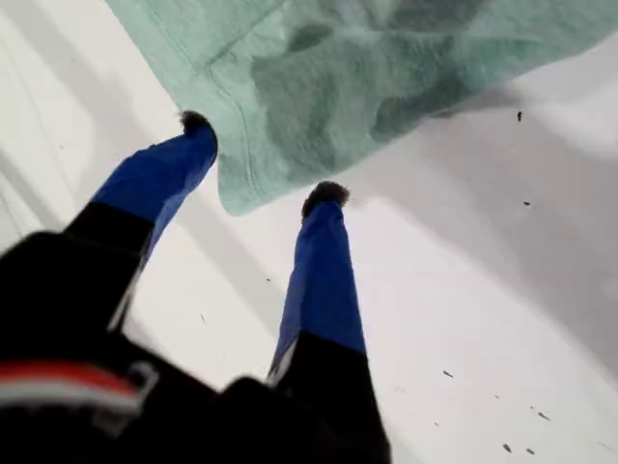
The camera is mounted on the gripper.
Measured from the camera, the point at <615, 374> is 17 centimetres away.
